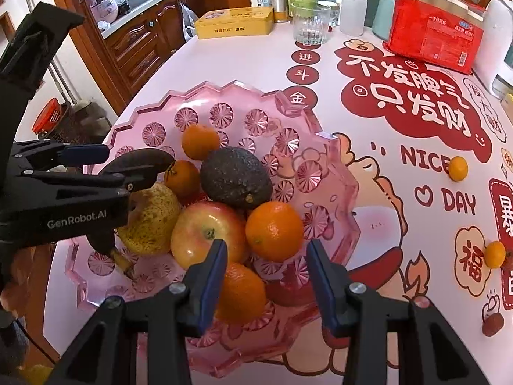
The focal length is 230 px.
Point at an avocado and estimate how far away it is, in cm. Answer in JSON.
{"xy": [233, 177], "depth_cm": 17.8}
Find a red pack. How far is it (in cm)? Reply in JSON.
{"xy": [426, 31], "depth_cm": 30.4}
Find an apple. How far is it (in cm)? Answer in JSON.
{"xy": [203, 222], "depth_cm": 16.5}
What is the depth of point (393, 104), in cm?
30.0
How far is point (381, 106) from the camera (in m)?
0.299
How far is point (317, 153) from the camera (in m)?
0.189
